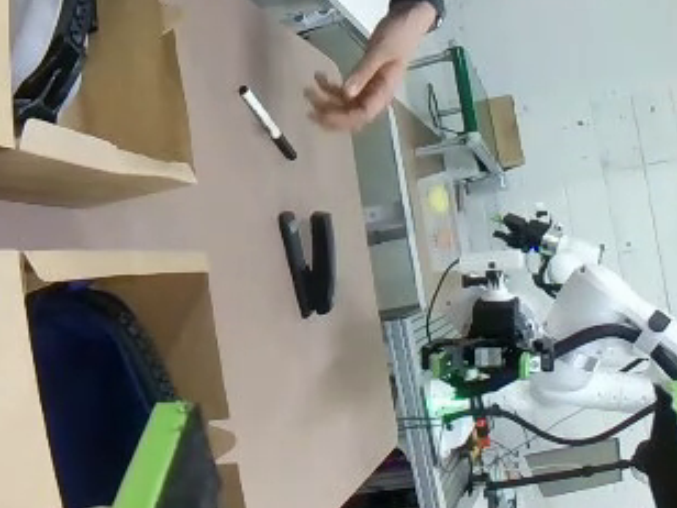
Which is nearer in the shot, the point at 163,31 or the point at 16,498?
the point at 16,498

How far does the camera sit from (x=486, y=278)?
3.166 ft

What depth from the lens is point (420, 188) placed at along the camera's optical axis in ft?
6.726

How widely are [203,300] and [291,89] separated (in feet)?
1.674

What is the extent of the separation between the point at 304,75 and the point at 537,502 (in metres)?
2.570

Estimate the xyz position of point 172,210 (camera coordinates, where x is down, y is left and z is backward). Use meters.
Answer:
(-0.034, 0.134, -0.634)

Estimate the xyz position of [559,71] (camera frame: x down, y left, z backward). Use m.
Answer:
(-0.765, -0.924, -3.198)

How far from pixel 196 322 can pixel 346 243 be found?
0.591m

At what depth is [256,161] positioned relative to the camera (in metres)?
0.826

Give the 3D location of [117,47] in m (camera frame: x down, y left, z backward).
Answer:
(-0.138, 0.153, -0.519)

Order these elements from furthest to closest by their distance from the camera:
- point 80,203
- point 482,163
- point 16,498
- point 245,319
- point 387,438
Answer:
point 482,163, point 387,438, point 245,319, point 80,203, point 16,498

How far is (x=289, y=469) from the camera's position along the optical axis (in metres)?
0.774

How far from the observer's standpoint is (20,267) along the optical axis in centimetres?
32.8

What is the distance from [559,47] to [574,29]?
0.104m

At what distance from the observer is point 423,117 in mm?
2240

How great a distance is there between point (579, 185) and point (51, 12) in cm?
303.9

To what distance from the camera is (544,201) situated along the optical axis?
3209 millimetres

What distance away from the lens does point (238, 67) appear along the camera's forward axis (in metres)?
0.815

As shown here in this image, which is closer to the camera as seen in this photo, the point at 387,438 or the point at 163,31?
the point at 163,31

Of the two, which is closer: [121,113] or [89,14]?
[89,14]

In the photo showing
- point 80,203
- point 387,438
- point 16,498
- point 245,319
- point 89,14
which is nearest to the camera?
point 16,498

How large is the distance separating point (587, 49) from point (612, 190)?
0.610 meters

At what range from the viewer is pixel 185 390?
20.21 inches
